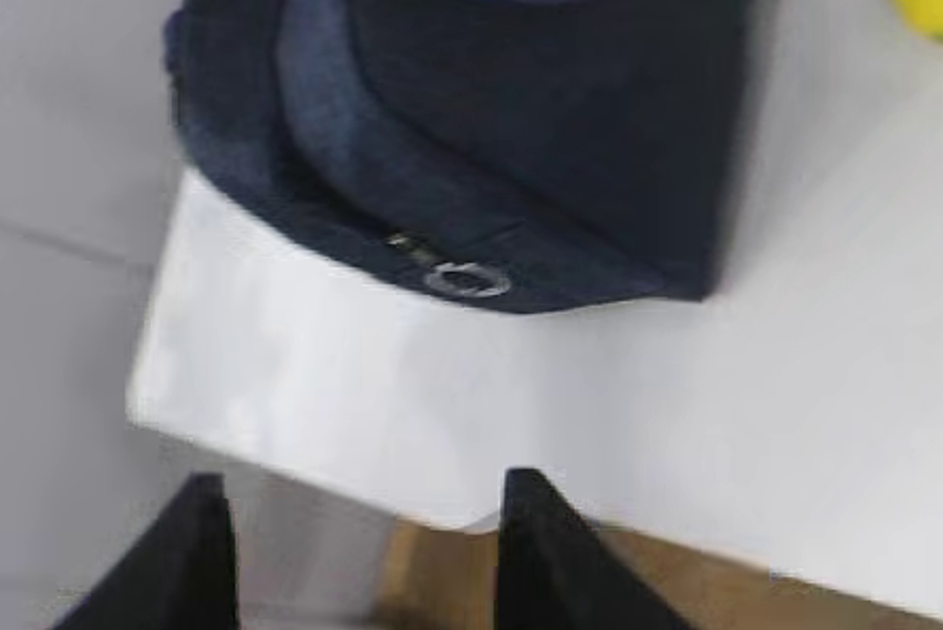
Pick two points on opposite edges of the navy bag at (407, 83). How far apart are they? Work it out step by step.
Actual size ~ 22.7 cm
Edges: (174, 83), (742, 83)
Apparent size = 742 - 174 = 568 px
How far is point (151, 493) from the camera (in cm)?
127.6
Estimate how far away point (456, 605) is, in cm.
147.4
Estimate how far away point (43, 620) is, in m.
1.20
